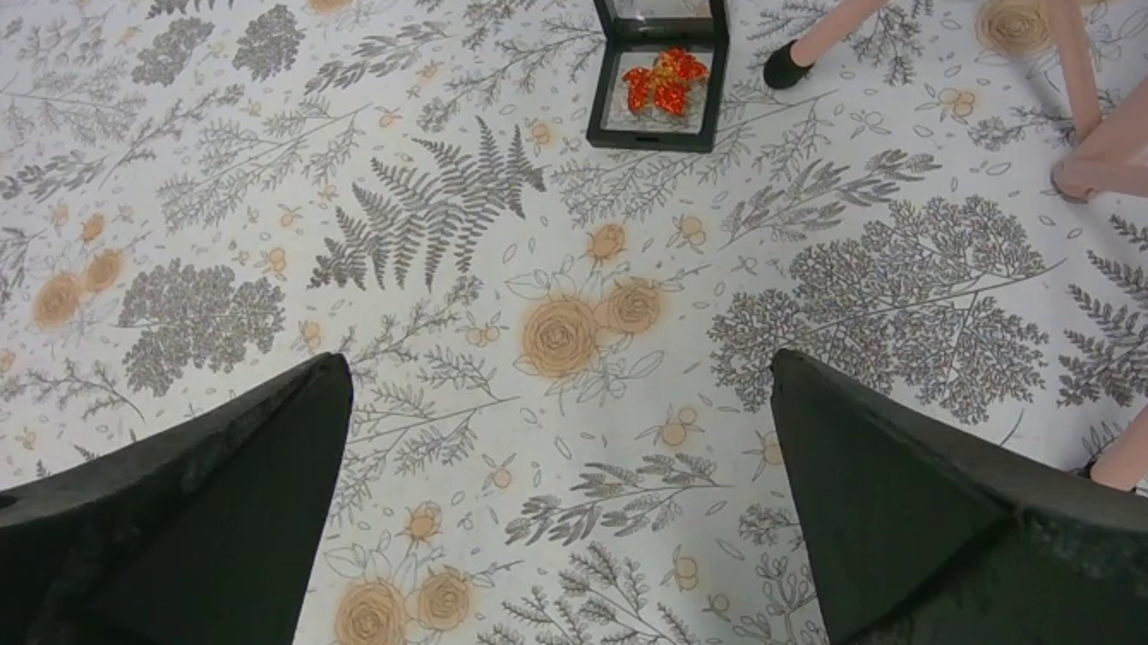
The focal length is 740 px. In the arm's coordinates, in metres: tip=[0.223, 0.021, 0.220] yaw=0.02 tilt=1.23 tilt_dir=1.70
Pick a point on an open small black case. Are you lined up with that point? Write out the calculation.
Open small black case: pixel (654, 18)
Spot straight below the gripper: (705, 462)
Gap right in the picture ≈ -0.014 m
Gap up in the picture ≈ 0.253 m
Picture right, in the arm's axes = (cos(yaw), sin(yaw)) = (cos(0.02), sin(0.02)) = (1.000, 0.020)
Picture up, in the arm's axes = (-sin(yaw), cos(yaw)) = (-0.020, 1.000)
Move = gap right × picture right + gap up × picture up = -0.014 × (1.000, 0.020) + 0.253 × (-0.020, 1.000) = (-0.019, 0.253) m
Goal = tip + move = (0.223, 0.021) + (-0.019, 0.253) = (0.204, 0.274) m
Distance to move = √((-0.019)² + 0.253²) = 0.254 m
Lined up (within 0.02 m)? 0.254 ≥ 0.02, so no
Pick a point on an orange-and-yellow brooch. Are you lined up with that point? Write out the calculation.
Orange-and-yellow brooch: pixel (663, 83)
Spot straight below the gripper: (705, 462)
Gap right in the picture ≈ -0.008 m
Gap up in the picture ≈ 0.197 m
Picture right, in the arm's axes = (cos(yaw), sin(yaw)) = (cos(0.02), sin(0.02)) = (1.000, 0.020)
Picture up, in the arm's axes = (-sin(yaw), cos(yaw)) = (-0.020, 1.000)
Move = gap right × picture right + gap up × picture up = -0.008 × (1.000, 0.020) + 0.197 × (-0.020, 1.000) = (-0.012, 0.197) m
Goal = tip + move = (0.223, 0.021) + (-0.012, 0.197) = (0.211, 0.218) m
Distance to move = √((-0.012)² + 0.197²) = 0.197 m
Lined up (within 0.02 m)? 0.197 ≥ 0.02, so no
